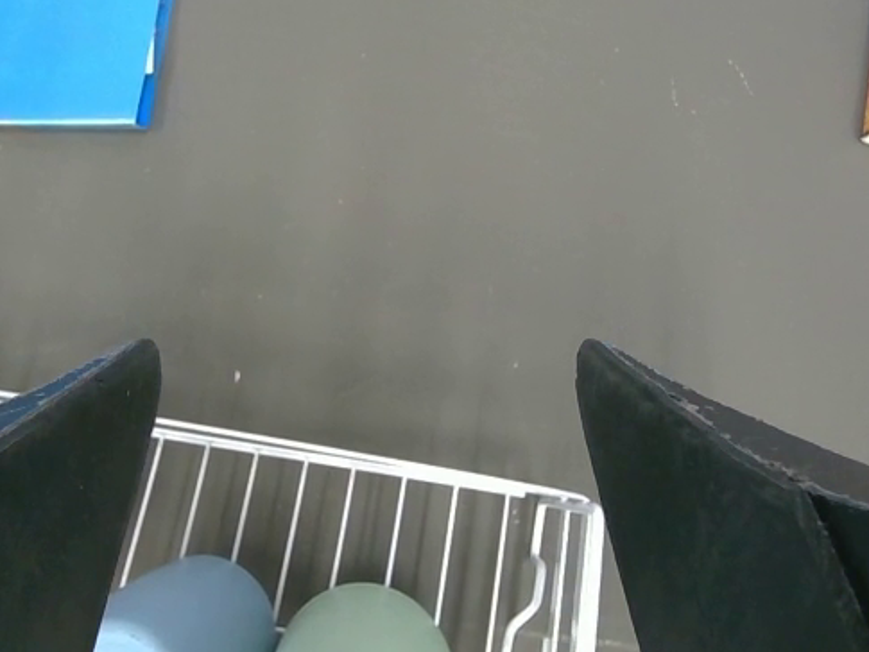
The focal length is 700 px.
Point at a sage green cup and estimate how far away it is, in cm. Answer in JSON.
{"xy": [361, 631], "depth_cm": 25.3}
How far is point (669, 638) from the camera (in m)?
0.104
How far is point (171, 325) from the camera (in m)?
0.441
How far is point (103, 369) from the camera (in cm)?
12.0
